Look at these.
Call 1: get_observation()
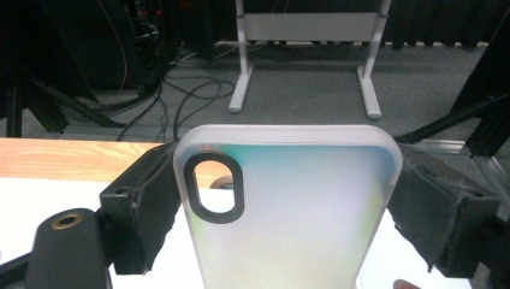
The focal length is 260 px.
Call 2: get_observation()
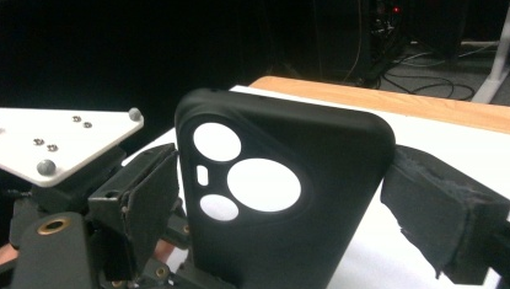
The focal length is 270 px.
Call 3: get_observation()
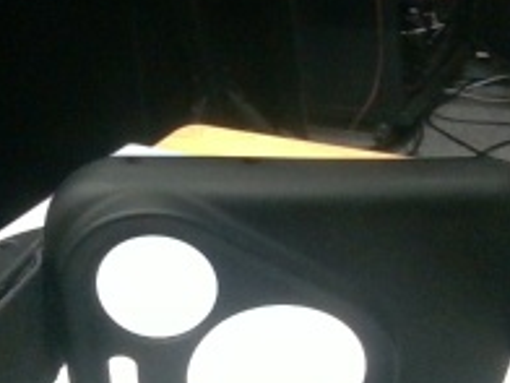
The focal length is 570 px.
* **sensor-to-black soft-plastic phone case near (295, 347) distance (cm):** 9
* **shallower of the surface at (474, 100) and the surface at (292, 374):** surface at (292, 374)
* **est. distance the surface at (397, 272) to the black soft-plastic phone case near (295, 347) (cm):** 2
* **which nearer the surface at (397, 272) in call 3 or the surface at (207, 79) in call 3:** surface at (397, 272) in call 3
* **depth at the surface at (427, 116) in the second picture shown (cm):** 43
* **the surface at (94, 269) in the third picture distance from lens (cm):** 8
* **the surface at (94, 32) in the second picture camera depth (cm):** 86
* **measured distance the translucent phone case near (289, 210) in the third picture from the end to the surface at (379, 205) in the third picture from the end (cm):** 3
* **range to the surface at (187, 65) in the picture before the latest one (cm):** 121
